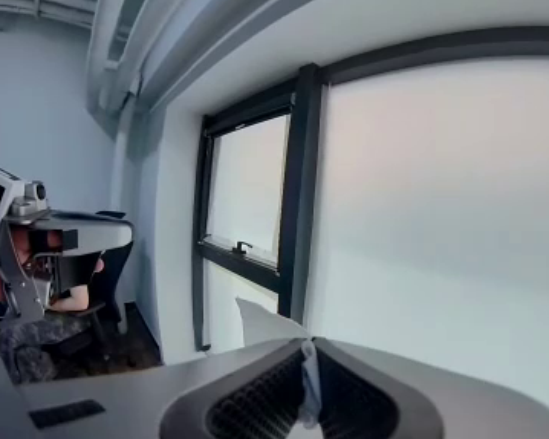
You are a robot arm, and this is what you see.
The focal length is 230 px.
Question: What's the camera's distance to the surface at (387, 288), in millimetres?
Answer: Approx. 656mm

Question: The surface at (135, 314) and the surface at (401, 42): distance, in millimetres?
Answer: Approx. 2753mm

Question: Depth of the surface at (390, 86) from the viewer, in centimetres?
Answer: Approx. 65.1cm

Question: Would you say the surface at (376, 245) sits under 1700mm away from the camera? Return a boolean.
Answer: True

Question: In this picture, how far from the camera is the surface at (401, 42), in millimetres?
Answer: Approx. 566mm

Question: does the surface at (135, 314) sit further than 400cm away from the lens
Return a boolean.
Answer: False

